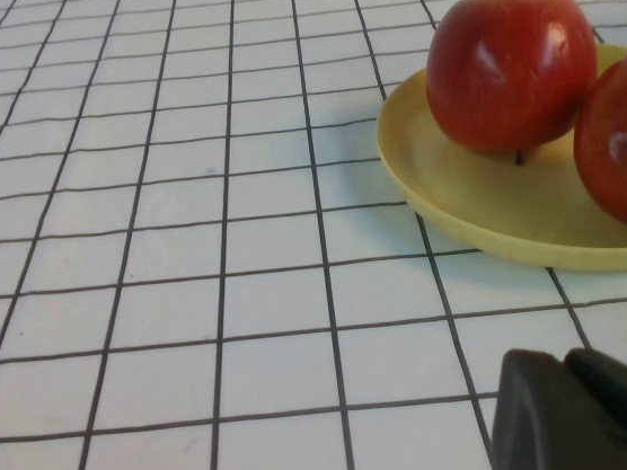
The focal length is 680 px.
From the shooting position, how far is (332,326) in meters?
0.285

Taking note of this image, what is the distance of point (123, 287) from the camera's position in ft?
1.031

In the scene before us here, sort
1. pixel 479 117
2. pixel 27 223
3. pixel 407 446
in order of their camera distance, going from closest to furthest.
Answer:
pixel 407 446, pixel 479 117, pixel 27 223

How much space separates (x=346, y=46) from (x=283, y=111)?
0.087m

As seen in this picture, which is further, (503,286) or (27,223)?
(27,223)

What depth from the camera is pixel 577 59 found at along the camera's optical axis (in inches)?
11.89

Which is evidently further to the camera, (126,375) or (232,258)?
(232,258)

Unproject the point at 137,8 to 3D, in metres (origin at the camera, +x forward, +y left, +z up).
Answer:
(0.563, 0.145, 0.186)

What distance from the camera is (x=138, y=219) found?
0.353 metres

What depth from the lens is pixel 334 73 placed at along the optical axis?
17.66 inches

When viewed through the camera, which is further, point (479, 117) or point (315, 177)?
point (315, 177)

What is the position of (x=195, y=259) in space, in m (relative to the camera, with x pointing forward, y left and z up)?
(0.325, 0.057, -0.012)

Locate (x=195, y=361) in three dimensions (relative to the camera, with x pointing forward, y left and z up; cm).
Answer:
(27.7, 4.8, -5.2)

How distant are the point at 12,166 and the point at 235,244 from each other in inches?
6.40

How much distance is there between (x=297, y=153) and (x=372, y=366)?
0.156 metres

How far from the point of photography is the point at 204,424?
0.254 meters

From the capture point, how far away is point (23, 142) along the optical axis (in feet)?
1.384

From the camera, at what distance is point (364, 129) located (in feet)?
1.300

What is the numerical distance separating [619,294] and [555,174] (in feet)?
0.262

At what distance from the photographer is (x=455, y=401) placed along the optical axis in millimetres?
252

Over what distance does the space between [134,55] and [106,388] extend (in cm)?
30.1

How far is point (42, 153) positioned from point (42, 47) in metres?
0.156

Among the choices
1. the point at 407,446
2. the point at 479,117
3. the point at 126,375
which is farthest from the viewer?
the point at 479,117
